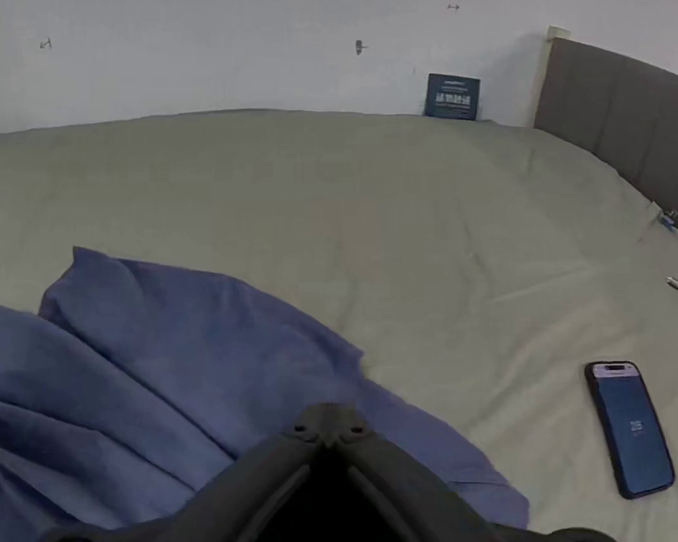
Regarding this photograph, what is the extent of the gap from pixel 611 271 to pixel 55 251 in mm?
766

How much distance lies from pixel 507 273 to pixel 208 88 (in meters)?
0.940

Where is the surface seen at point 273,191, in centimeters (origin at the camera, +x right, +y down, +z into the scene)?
(-10.0, -12.0, 54.3)

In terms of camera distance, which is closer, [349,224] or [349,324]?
[349,324]

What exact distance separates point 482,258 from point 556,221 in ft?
0.628

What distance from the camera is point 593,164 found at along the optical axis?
2.264ft

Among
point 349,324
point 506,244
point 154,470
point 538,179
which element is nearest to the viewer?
point 154,470

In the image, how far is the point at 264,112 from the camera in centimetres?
92.3

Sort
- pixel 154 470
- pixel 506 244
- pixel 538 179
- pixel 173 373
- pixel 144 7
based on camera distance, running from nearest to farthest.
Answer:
pixel 154 470 < pixel 173 373 < pixel 506 244 < pixel 538 179 < pixel 144 7

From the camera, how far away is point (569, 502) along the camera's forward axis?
0.220 m

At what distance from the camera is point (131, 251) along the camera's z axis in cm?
40.8

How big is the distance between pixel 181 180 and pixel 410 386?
48.3cm

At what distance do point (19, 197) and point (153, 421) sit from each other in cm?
58.0

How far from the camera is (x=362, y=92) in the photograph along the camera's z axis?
1.000 m

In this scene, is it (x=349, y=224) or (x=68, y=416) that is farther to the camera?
(x=349, y=224)

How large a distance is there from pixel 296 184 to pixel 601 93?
0.790 m

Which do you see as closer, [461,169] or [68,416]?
[68,416]

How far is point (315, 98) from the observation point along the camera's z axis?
994 millimetres

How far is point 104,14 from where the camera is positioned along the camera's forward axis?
734mm

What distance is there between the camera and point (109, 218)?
18.15 inches

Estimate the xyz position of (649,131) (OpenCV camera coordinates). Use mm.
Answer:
(664, -281, 556)

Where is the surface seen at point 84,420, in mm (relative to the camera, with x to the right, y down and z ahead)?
(-186, 114, 215)

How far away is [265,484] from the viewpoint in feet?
0.229
